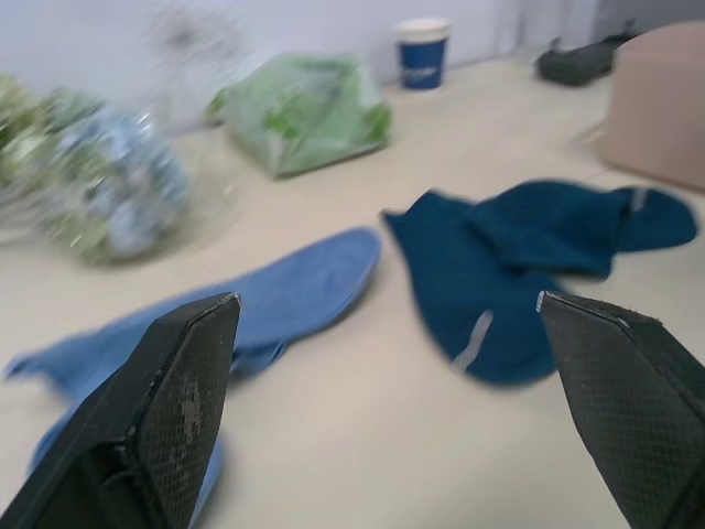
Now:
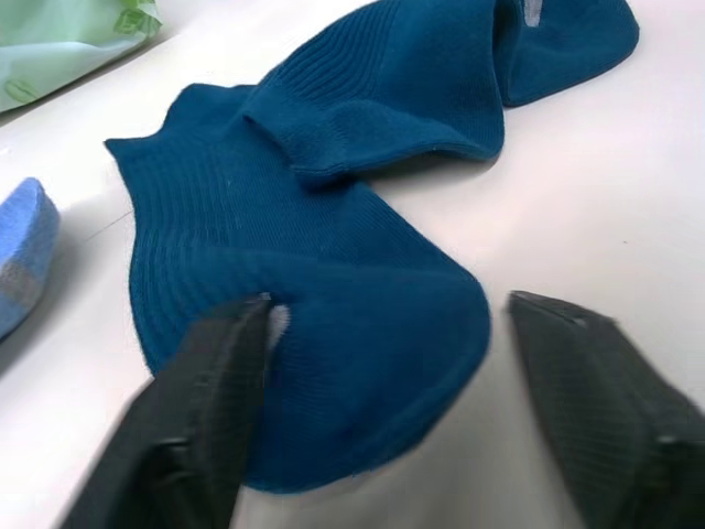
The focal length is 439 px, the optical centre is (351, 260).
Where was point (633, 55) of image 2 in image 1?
[692, 242]
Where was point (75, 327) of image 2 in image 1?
[381, 305]
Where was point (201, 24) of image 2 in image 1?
[408, 140]
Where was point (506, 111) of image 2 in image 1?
[617, 253]
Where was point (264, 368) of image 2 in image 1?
[511, 334]
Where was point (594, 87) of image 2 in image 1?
[667, 253]
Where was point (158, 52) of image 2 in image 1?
[381, 153]
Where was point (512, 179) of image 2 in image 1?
[615, 289]
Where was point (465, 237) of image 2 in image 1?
hidden
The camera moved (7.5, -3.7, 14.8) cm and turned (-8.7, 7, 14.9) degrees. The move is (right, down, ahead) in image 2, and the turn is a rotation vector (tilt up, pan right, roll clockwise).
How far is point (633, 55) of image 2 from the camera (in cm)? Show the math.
Same point in image 1: (692, 242)
Lens distortion: small
With the camera's turn undone = (692, 242) rotated by (8.7, -7, -14.9) degrees = (599, 102)
Disparity in y = 102 − 55 = 47 px
Pixels from centre = 102 − 260 = -158 px
Depth = (focal length × move down − pixels from centre × move ahead) ÷ disparity = (439 × (-3.7) − (-158) × 14.8) ÷ 47 = (-1624.3 − (-2338.4)) ÷ 47 = 714.1 ÷ 47 = 15.2 cm
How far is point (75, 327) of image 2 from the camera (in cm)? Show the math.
Same point in image 1: (381, 305)
Lens distortion: small
With the camera's turn undone = (381, 305) rotated by (8.7, -7, -14.9) degrees = (330, 237)
Disparity in x = 330 − 75 = 255 px
Pixels from centre = 330 − 351 = -21 px
Depth = (focal length × move right − pixels from centre × move ahead) ÷ disparity = (439 × 7.5 − (-21) × 14.8) ÷ 255 = (3292.5 − (-310.8)) ÷ 255 = 3603.3 ÷ 255 = 14.1 cm
